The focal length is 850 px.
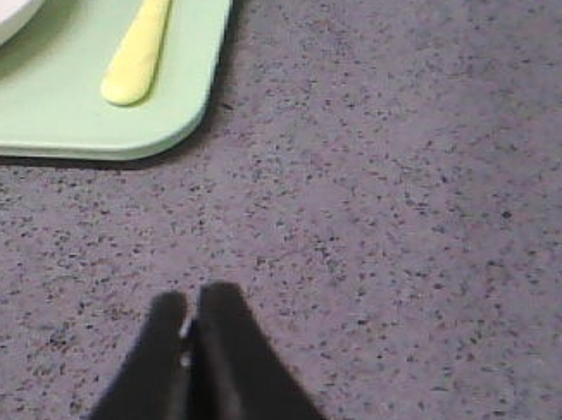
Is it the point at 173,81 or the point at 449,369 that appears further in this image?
the point at 173,81

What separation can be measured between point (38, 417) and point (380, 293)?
12.1 centimetres

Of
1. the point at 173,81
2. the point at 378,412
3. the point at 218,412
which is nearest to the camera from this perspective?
the point at 218,412

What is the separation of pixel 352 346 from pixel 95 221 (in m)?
0.112

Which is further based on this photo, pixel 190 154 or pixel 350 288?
pixel 190 154

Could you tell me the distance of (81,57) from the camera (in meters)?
0.404

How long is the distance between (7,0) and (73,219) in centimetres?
17.1

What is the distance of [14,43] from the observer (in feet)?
1.361

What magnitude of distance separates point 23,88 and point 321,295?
181 mm

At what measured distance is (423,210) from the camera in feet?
1.081

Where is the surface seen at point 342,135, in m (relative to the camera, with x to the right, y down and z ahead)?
(0.026, -0.032, 0.360)

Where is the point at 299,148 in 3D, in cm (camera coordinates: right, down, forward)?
(0.8, -2.5, 35.5)

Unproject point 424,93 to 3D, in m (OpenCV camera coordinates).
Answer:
(0.062, -0.051, 0.375)

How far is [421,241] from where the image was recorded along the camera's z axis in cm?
31.9

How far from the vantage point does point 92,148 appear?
34.1cm

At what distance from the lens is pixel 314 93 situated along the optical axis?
1.244 feet

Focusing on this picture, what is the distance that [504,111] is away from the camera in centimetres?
36.6

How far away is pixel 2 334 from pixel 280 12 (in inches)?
8.51

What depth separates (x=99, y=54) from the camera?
40.6cm

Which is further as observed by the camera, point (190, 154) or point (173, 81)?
point (173, 81)

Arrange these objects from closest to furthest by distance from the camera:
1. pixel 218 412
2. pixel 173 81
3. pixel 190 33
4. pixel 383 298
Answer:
pixel 218 412 → pixel 383 298 → pixel 173 81 → pixel 190 33

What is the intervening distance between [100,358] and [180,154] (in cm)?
10.2

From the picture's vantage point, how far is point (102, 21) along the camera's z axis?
42.4 cm
